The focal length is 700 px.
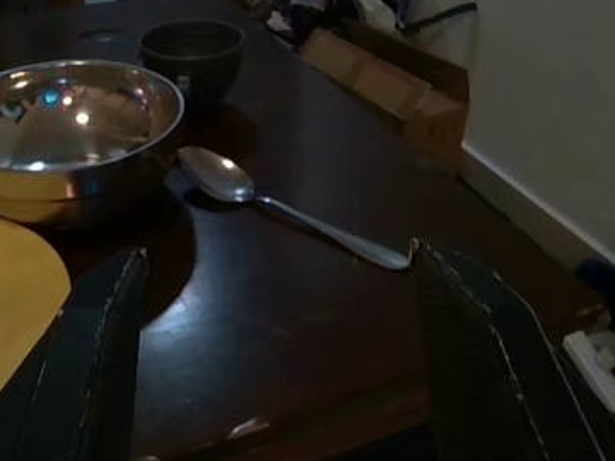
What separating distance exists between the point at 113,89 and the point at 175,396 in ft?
0.832

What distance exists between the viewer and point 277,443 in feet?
1.147

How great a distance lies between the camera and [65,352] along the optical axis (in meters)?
0.079

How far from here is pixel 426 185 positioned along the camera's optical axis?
0.526 meters

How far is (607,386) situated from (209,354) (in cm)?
93.1

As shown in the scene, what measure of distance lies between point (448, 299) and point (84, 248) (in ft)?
1.219

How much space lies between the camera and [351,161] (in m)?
0.546

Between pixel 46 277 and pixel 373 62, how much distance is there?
1141 millimetres

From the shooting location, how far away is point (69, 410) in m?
0.071

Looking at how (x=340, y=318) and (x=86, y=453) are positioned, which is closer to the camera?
(x=86, y=453)

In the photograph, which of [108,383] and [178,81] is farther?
[178,81]

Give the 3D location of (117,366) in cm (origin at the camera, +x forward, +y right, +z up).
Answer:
(8.4, -2.4, -1.7)

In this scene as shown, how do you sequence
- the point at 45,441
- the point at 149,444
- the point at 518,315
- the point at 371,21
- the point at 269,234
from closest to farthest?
1. the point at 45,441
2. the point at 518,315
3. the point at 149,444
4. the point at 269,234
5. the point at 371,21

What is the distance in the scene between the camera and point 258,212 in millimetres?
482

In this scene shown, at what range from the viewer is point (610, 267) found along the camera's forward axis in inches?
53.14

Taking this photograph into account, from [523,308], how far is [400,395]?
0.959 ft

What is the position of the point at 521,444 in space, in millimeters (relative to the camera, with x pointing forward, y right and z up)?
(76, 22, -22)

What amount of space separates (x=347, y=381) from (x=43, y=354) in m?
0.296

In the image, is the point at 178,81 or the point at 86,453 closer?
the point at 86,453

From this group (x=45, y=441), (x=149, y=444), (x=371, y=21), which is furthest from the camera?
(x=371, y=21)

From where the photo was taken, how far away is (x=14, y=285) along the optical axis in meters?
0.392

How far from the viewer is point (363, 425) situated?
0.374 meters

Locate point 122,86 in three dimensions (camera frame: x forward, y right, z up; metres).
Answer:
(0.499, -0.139, 0.108)
